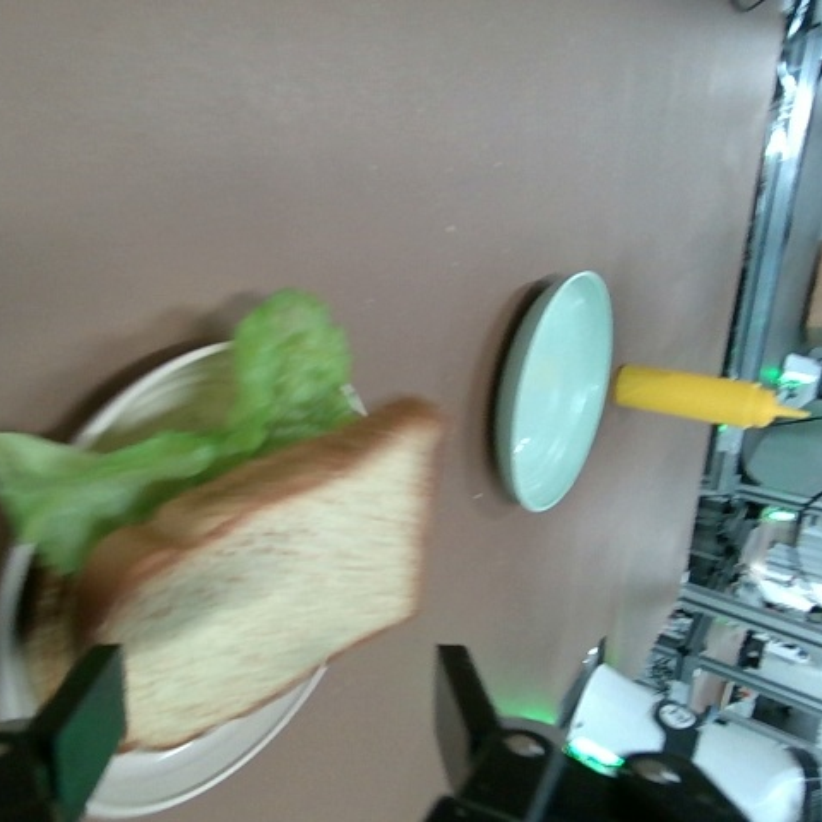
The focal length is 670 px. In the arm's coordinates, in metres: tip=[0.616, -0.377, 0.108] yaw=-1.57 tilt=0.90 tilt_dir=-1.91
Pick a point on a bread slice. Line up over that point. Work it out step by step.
Bread slice: pixel (285, 560)
Going straight down, the gripper lands at: (135, 581)
Offset right in the picture ≈ 0.052 m
Offset up in the picture ≈ -0.014 m (measured in the arm's xy plane; from this camera angle, the point appears above the landing spot)
Picture right, in the arm's axes = (cos(yaw), sin(yaw)) = (cos(-1.57), sin(-1.57)) = (0.001, -1.000)
Picture up, in the arm's axes = (-sin(yaw), cos(yaw)) = (1.000, 0.001)
Move = offset right · picture right + offset up · picture up = 0.052 · (0.001, -1.000) + (-0.014) · (1.000, 0.001) = (-0.014, -0.052) m
New position = tip + move = (0.616, -0.377) + (-0.014, -0.052) = (0.602, -0.429) m
Distance to move = √((-0.014)² + (-0.052)²) = 0.054 m
Lined up before moving (within 0.02 m)? 0.054 ≥ 0.02, so no
